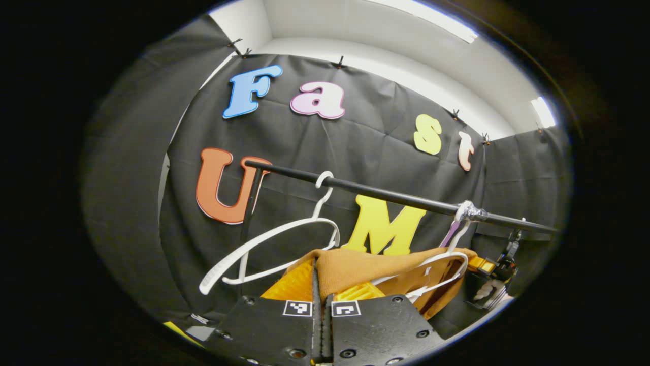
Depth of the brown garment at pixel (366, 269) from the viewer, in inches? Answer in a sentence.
The range from the camera to the brown garment at pixel (366, 269) is 4.4 inches.
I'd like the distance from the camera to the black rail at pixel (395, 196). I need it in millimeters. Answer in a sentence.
The camera sees the black rail at pixel (395, 196) at a depth of 210 millimeters.
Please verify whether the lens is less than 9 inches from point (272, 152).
No
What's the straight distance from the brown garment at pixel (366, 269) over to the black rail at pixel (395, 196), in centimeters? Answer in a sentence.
The vector from the brown garment at pixel (366, 269) to the black rail at pixel (395, 196) has a length of 13.2 centimeters.
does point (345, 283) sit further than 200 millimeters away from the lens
No
